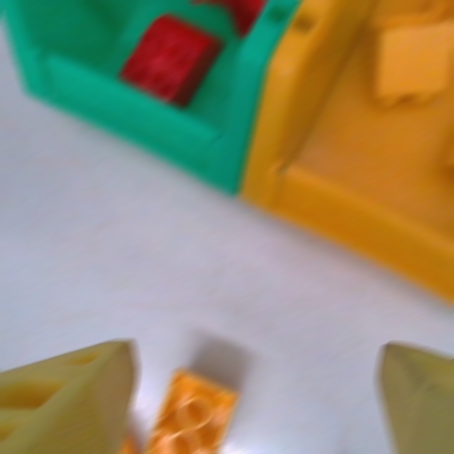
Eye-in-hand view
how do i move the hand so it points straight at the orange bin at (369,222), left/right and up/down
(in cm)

4.3 centimeters right, 0.9 centimeters up

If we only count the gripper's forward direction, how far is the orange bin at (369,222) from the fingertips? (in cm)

about 6.2 centimeters

